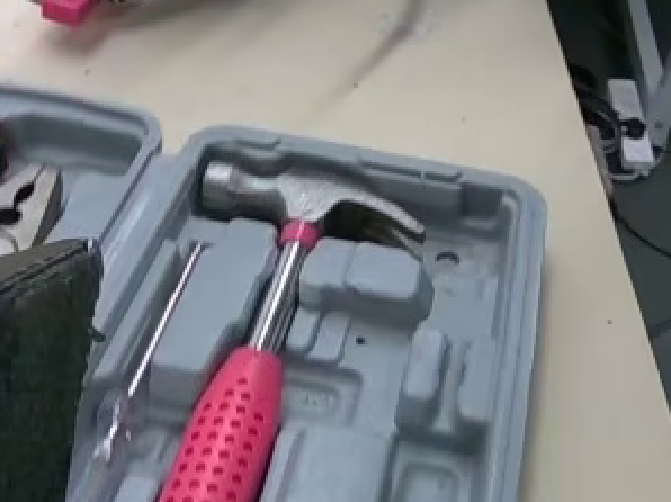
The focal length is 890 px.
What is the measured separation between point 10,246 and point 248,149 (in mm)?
80

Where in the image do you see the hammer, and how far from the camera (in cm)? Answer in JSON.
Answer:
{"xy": [239, 401], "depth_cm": 21.6}

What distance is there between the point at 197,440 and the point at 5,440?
0.139 metres

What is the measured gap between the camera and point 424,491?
0.676ft

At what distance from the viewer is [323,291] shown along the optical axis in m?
0.254

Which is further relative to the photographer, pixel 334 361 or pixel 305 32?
pixel 305 32

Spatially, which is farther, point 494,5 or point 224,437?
point 494,5

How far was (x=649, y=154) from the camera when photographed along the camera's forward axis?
4.250 ft

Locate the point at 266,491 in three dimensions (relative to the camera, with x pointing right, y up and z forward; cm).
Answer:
(-1.6, -5.6, 20.2)

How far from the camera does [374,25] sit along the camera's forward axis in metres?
0.405

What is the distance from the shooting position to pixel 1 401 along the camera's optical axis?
72 mm

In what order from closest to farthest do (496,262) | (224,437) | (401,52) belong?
(224,437), (496,262), (401,52)

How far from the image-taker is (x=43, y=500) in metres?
0.081

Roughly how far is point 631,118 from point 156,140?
119.9cm

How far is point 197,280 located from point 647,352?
0.137 meters

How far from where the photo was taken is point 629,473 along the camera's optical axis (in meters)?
0.230

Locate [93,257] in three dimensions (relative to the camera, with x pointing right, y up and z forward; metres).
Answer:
(-0.028, -0.001, 0.103)

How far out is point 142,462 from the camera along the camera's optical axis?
8.42 inches
